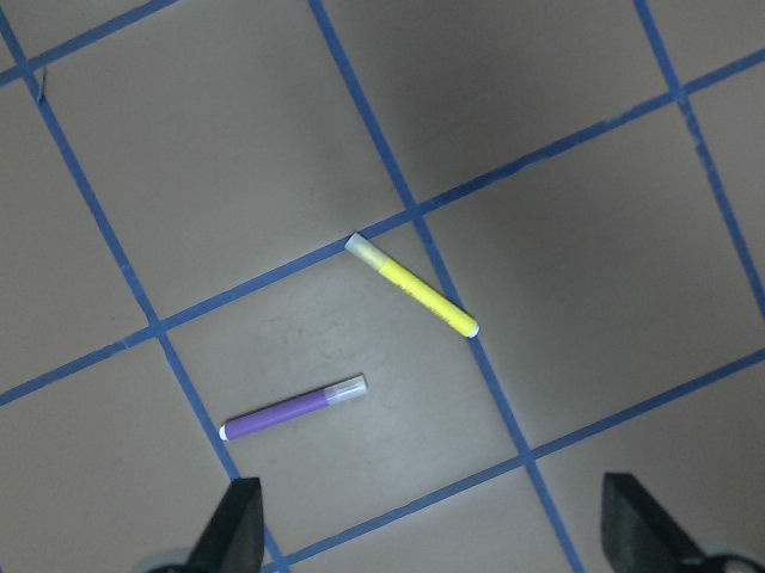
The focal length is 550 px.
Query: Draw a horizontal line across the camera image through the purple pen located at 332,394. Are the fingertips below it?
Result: Yes.
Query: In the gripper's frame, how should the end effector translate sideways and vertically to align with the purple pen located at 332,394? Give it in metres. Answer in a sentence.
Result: It's 0.061 metres to the left and 0.070 metres down.
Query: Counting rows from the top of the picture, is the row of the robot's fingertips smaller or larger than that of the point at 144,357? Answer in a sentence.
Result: The row number is larger for the robot's fingertips.
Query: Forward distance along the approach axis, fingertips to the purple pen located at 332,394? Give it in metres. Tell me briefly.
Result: About 0.313 metres along the axis.
